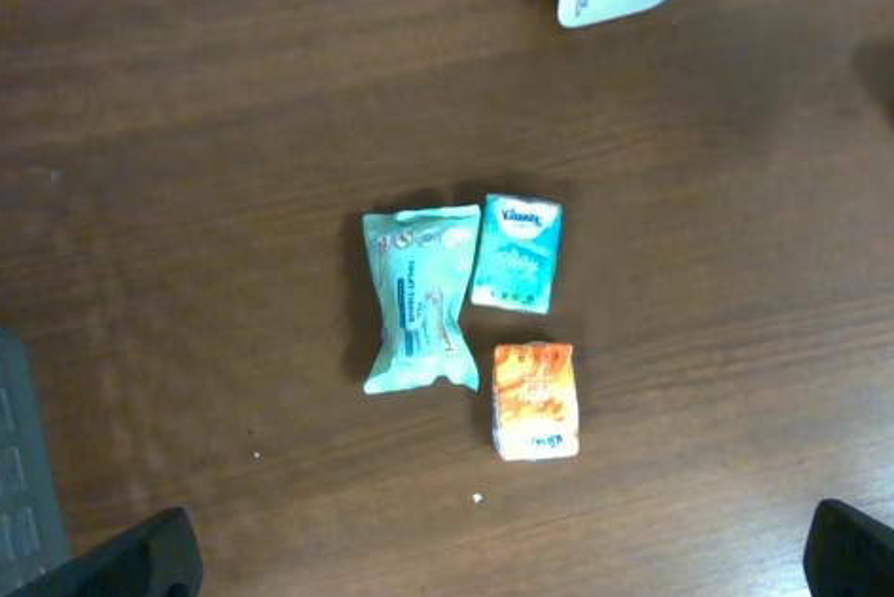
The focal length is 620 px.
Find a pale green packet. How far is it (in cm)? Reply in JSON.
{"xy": [419, 241], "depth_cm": 39.5}
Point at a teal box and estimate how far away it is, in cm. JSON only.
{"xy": [519, 232], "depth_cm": 41.2}
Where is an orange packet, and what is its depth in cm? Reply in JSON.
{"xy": [533, 366], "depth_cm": 40.7}
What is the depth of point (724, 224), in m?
0.45
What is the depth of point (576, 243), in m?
0.44
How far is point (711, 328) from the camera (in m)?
0.45
